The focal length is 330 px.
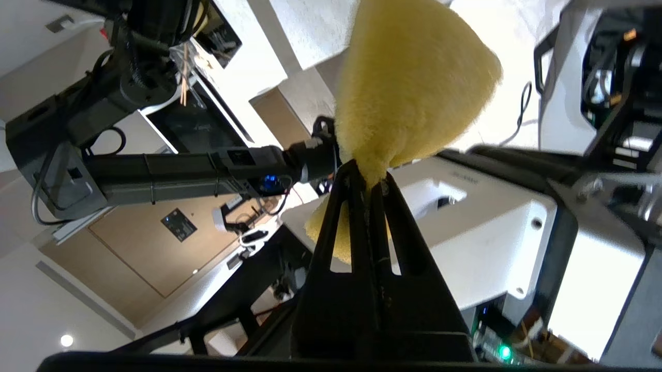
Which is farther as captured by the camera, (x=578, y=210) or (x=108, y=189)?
(x=108, y=189)

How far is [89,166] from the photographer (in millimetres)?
424

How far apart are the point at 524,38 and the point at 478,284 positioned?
45.50 inches

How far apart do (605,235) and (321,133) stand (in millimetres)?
496

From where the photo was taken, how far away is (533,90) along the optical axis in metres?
1.006

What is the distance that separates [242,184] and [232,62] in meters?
0.477

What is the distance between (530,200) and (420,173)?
0.433 feet

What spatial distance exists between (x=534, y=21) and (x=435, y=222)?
1144mm

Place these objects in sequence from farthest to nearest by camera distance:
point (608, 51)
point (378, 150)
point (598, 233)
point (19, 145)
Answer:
point (608, 51)
point (19, 145)
point (598, 233)
point (378, 150)

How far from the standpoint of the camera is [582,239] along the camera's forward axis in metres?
0.316

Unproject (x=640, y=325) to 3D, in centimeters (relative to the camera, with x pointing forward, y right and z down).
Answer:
(30.0, 28.1, 12.9)

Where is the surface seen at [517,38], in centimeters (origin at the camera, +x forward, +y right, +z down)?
(119.7, 67.2, -53.2)

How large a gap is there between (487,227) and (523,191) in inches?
3.28

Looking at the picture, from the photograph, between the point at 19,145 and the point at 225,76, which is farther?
the point at 225,76

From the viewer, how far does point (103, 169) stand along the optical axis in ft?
1.427

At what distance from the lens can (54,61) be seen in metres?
1.567

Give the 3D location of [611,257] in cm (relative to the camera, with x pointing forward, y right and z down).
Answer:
(29.6, 25.1, 6.5)

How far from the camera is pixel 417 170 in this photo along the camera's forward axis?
450mm

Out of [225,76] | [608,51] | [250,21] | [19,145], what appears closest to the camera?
[19,145]

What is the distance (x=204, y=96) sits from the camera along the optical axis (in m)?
1.373

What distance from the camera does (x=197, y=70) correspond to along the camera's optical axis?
132.8 cm

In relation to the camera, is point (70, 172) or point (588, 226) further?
point (70, 172)

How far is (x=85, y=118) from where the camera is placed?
0.394 metres
